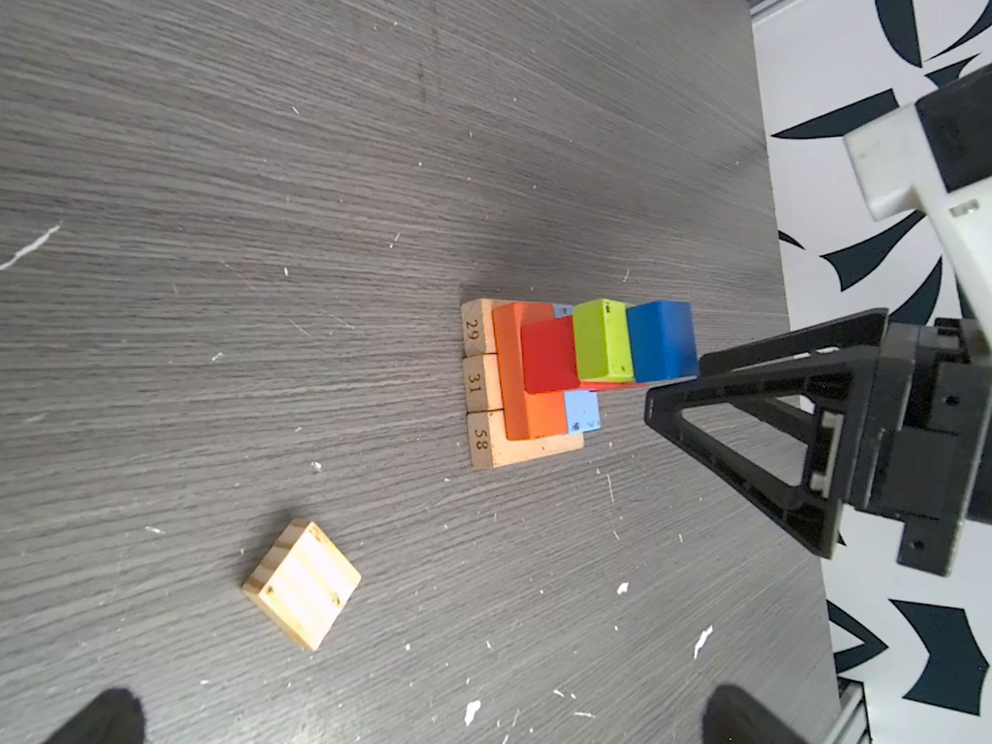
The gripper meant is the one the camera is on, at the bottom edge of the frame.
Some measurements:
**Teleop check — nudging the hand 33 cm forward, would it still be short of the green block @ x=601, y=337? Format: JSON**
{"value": false}

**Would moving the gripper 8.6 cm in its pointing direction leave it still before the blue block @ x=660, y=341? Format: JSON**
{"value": true}

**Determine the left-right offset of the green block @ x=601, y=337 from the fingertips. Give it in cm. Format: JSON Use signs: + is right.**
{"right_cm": 7.7}

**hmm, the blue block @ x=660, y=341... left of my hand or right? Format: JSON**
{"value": "right"}

